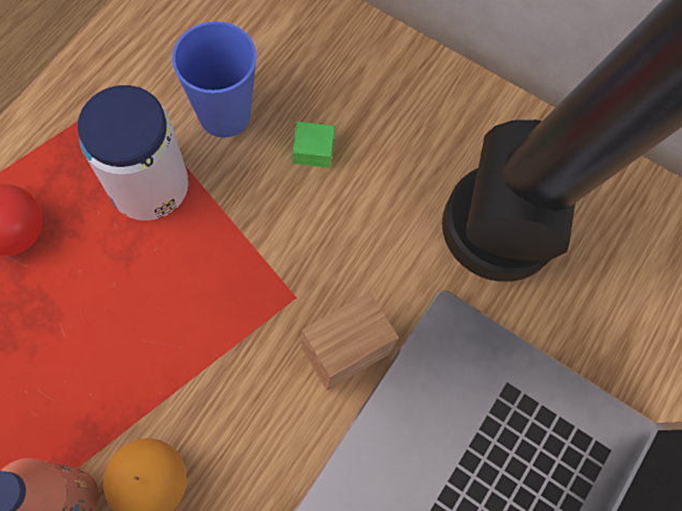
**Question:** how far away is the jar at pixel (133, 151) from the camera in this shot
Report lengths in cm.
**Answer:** The jar at pixel (133, 151) sits about 62.8 centimeters away.

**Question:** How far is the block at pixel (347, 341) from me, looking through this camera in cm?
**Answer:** Roughly 64.4 centimeters from the viewpoint.

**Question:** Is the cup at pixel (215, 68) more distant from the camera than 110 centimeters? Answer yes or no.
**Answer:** no

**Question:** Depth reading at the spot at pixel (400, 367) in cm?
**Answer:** Somewhere near 70.3 centimeters.

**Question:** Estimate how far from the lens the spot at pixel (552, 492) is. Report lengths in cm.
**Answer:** Close to 67.2 centimeters.

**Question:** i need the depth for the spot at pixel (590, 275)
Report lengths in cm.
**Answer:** Approximately 76.0 centimeters.

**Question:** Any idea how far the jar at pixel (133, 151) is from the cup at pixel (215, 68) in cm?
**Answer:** My estimate is 18.3 centimeters.

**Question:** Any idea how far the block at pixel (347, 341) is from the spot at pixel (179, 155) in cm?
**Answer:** Roughly 24.6 centimeters.

